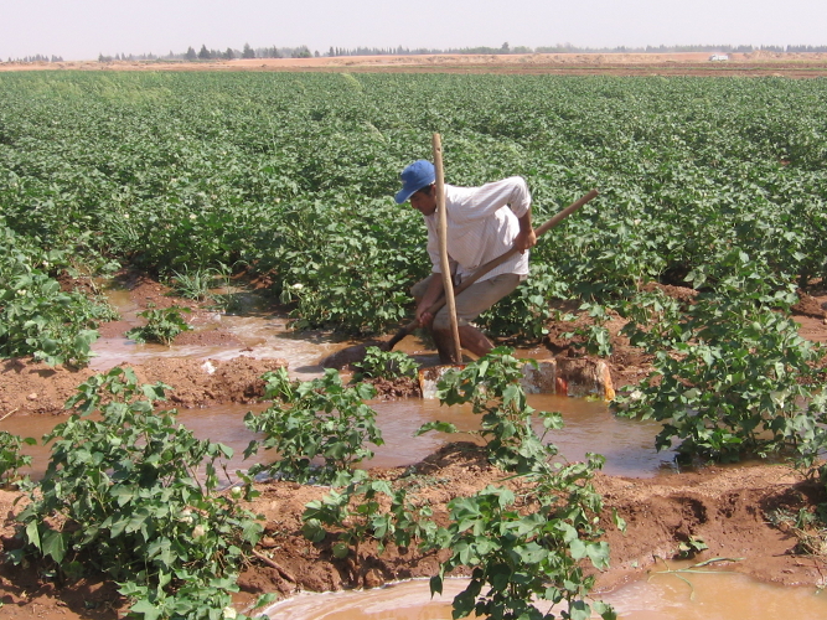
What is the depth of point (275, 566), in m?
3.715
